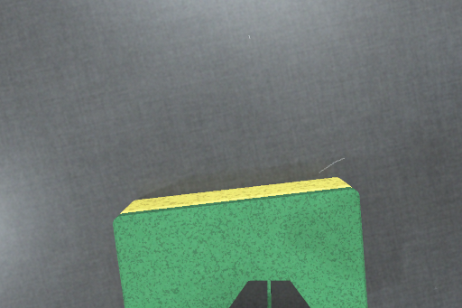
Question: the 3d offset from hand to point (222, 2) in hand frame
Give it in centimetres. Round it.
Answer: 2 cm to the left, 8 cm up and 7 cm forward to reach point (222, 2).

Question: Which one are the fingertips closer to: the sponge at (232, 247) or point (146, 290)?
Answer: The answer is the sponge at (232, 247).

